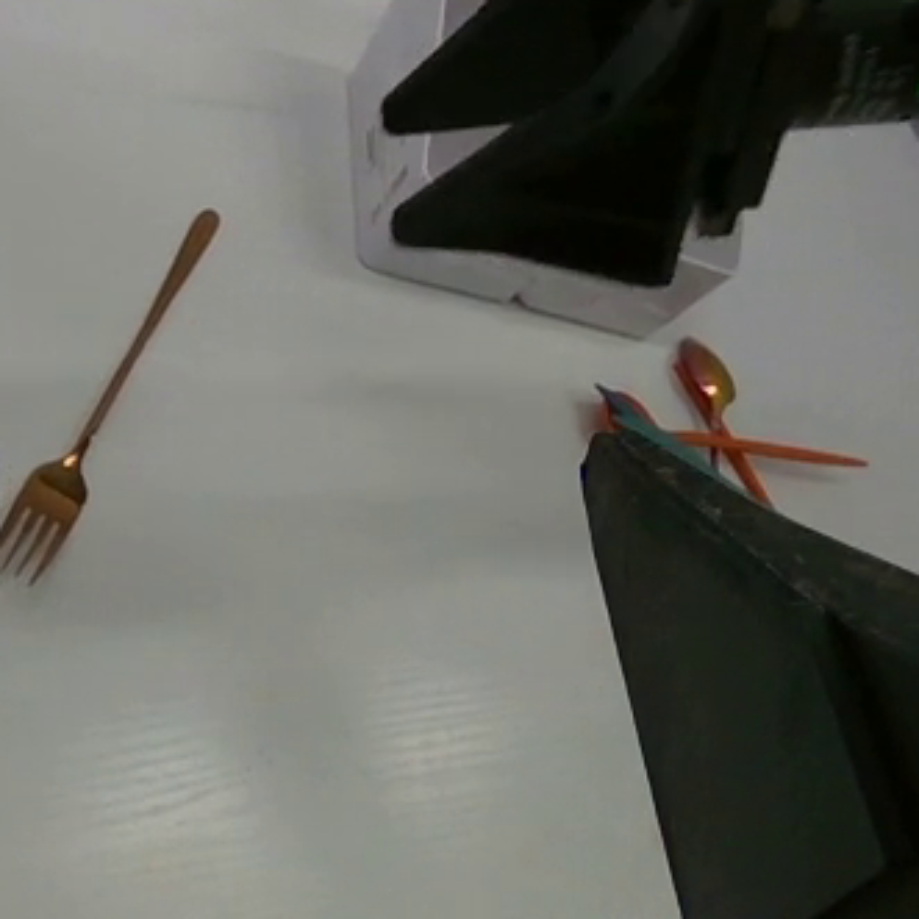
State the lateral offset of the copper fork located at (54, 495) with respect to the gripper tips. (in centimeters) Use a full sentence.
To be in line with the copper fork located at (54, 495), the fingertips should slide 9.8 cm to the left.
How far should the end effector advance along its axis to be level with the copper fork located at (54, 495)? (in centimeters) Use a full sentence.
Along the gripper's pointing direction, the copper fork located at (54, 495) lies ahead of the fingertips by 12.7 cm.
